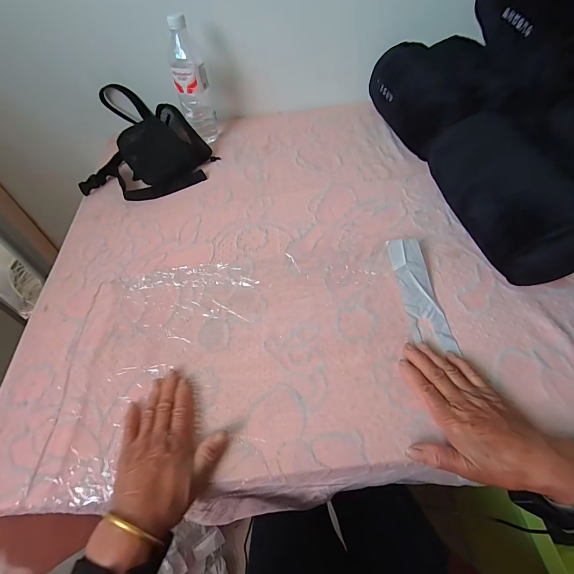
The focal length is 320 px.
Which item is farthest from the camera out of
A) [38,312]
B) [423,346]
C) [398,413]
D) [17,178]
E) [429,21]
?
[17,178]

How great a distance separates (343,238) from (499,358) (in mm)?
272

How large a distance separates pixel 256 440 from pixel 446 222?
446 millimetres

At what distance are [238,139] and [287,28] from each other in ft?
1.18

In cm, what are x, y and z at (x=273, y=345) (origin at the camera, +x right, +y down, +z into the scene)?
(-1.8, 7.7, 42.3)

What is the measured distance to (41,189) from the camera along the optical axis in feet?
3.06

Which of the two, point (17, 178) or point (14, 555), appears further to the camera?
point (17, 178)

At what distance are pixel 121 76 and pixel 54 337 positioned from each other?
81.6 centimetres

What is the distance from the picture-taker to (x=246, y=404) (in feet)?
1.24

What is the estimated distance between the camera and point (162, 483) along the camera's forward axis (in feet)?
0.98

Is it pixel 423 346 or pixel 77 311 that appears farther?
pixel 77 311

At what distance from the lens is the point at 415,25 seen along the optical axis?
0.74 metres

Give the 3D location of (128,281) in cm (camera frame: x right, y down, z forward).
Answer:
(-24.9, -0.8, 49.9)

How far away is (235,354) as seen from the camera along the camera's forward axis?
16.53 inches

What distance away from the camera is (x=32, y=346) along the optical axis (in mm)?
439

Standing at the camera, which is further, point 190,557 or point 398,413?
point 190,557

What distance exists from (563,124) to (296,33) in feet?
2.15

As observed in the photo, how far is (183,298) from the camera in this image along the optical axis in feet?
1.54

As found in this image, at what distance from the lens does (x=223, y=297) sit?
475 mm

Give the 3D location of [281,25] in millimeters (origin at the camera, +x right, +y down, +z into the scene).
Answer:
(-16, -678, 864)

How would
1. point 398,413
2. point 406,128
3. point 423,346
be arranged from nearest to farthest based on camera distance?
point 398,413 < point 423,346 < point 406,128

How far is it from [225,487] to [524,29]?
823mm

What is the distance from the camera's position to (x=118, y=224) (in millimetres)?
588
